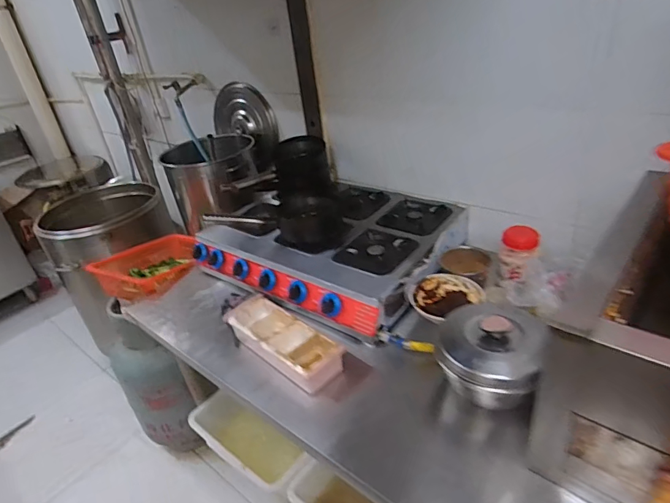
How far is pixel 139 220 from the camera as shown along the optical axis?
1.69 meters

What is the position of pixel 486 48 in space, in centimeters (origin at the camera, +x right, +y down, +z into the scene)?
(40.6, -54.4, 116.4)

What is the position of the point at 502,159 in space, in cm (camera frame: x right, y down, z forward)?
(49.9, -27.4, 128.8)

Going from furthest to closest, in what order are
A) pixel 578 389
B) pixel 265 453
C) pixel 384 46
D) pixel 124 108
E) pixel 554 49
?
pixel 124 108 → pixel 265 453 → pixel 384 46 → pixel 554 49 → pixel 578 389

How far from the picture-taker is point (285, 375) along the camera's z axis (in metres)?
0.97

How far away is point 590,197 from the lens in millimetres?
1094

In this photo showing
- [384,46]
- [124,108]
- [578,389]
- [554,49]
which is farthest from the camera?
[124,108]

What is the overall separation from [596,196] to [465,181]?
410mm

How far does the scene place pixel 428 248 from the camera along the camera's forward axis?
116.6 centimetres

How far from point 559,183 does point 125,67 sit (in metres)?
1.92

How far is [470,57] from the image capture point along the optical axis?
47.60 inches

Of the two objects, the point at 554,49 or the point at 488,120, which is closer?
the point at 554,49

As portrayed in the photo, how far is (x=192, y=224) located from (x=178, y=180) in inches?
6.97

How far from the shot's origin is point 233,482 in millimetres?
1612

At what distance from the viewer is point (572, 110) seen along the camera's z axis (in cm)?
104.4

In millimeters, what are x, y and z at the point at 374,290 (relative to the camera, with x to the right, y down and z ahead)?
(94, 92, 1026)

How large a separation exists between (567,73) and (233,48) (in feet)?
3.93

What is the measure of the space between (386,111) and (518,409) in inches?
39.29

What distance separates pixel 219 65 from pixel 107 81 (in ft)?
2.08

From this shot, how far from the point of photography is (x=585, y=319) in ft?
1.87

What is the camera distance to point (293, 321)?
1.03 meters

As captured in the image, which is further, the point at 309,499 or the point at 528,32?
the point at 309,499

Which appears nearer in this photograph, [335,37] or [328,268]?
[328,268]
